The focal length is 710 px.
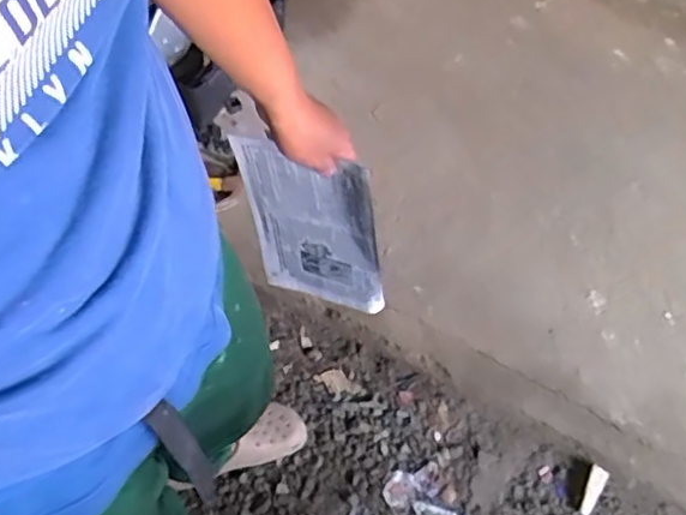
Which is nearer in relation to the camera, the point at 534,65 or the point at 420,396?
the point at 420,396

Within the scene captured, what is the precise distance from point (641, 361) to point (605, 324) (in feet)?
0.322

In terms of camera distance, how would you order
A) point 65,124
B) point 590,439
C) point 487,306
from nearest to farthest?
point 65,124 → point 590,439 → point 487,306

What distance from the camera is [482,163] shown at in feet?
5.548

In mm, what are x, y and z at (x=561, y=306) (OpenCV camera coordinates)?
(454, 102, 1481)

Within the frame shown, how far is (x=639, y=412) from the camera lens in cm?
135.9

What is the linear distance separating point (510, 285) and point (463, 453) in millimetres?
376

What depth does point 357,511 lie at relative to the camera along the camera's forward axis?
4.387ft

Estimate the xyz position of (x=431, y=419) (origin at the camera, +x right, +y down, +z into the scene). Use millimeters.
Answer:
(175, 322, 1411)

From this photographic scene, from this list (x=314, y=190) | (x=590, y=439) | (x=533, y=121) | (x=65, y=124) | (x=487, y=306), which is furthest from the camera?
(x=533, y=121)

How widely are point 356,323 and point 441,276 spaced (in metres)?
0.248

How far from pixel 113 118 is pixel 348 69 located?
62.57 inches

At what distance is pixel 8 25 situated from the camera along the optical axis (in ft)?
0.807

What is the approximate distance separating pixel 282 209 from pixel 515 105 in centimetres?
104.7

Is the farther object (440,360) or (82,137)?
(440,360)

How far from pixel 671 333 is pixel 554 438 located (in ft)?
1.067

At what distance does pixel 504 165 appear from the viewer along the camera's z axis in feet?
5.514

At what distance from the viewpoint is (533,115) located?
5.699 feet

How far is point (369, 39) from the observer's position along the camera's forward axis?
6.151ft

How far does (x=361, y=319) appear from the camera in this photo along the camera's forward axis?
1.425 m

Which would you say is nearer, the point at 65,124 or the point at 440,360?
the point at 65,124

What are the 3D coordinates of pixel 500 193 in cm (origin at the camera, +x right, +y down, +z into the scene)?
(36.4, -14.6, 164.9)

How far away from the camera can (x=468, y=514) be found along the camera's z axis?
1.343 m
